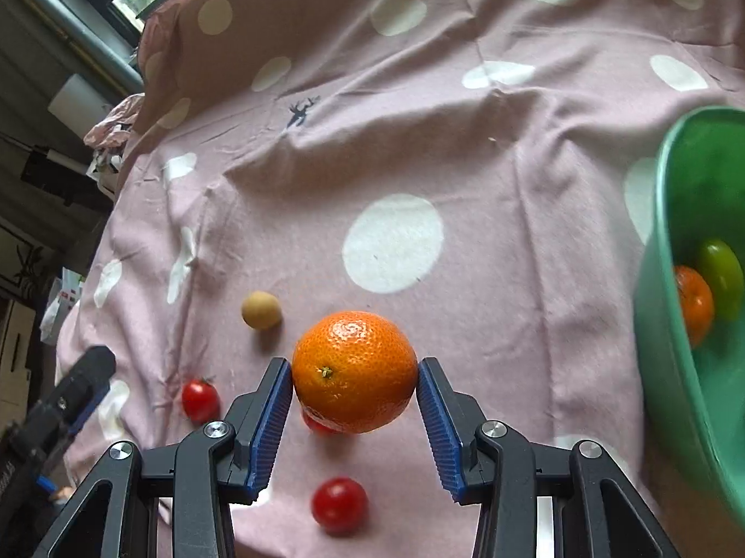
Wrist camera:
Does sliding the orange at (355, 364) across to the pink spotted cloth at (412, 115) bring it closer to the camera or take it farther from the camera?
farther
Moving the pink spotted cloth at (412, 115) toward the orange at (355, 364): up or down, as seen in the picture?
down
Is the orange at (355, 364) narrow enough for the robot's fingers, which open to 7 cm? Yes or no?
yes
